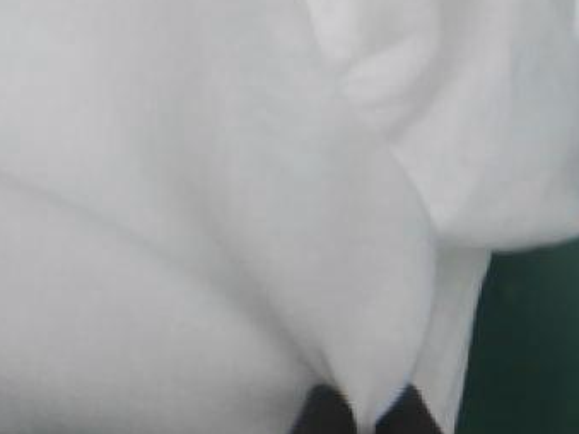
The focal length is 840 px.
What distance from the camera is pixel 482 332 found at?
0.25 m

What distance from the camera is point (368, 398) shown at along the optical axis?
0.361ft

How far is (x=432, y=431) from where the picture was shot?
0.10 metres

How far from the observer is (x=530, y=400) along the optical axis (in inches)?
9.54

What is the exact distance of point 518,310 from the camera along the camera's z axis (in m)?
0.24

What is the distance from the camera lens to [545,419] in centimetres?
24.1
